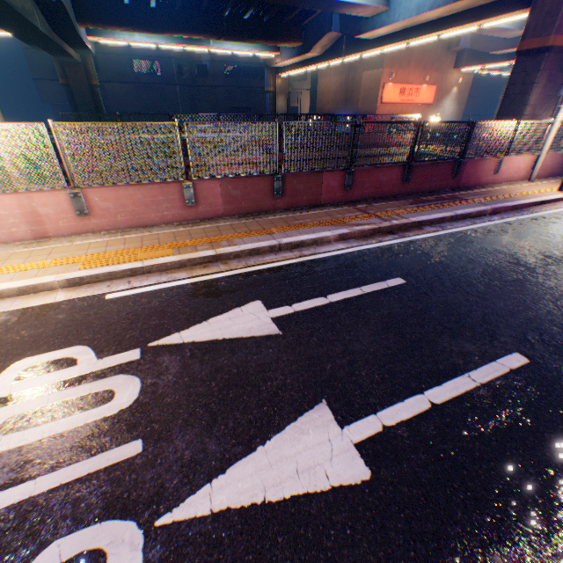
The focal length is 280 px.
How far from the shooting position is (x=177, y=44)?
26328 millimetres

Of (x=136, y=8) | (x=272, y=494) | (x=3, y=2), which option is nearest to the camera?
(x=272, y=494)

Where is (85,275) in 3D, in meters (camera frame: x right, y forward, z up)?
(-3.43, 4.93, 0.10)

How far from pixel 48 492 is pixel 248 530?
5.50ft

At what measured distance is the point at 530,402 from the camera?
3.05 meters

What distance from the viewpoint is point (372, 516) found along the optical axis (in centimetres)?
218

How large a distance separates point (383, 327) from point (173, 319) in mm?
3115

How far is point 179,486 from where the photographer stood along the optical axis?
2342 mm

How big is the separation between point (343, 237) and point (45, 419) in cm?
609

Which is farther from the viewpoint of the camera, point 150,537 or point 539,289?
point 539,289

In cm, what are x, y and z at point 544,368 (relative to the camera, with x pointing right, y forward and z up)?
(323, 346, -107)

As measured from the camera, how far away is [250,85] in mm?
43750

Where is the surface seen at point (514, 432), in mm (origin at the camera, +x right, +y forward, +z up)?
(2283, 2762, -1480)

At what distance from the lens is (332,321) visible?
166 inches

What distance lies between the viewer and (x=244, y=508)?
2215 mm

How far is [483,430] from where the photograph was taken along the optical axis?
278cm

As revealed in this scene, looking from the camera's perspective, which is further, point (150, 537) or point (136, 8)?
point (136, 8)

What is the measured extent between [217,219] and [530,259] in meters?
7.26

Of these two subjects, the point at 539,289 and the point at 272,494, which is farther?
the point at 539,289

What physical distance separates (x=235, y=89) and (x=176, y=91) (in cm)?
874

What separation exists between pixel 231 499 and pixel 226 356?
158 cm

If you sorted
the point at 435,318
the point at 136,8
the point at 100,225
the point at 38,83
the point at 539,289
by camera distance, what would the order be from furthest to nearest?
the point at 38,83, the point at 136,8, the point at 100,225, the point at 539,289, the point at 435,318

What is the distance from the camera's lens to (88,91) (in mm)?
28656
